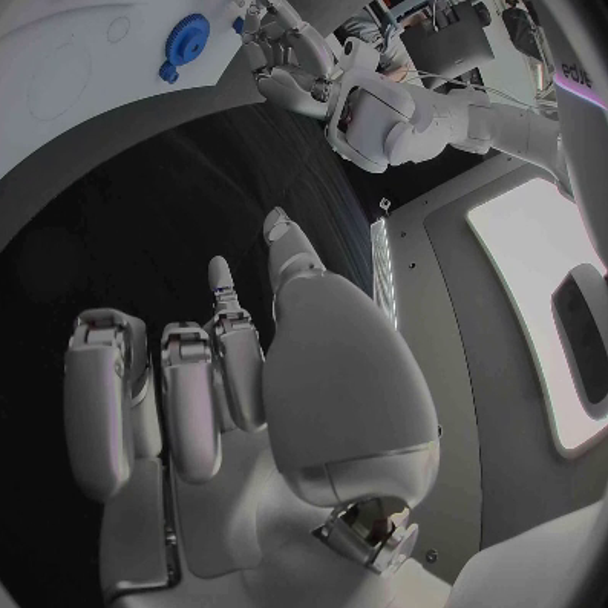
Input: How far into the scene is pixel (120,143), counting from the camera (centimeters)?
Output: 19.0 centimeters
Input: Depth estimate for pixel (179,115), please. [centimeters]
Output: 28.5 centimeters
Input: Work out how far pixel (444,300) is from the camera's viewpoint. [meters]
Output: 1.584 meters
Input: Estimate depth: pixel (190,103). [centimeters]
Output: 28.4 centimeters
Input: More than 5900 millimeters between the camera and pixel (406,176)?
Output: no
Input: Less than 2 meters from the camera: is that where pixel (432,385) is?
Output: yes
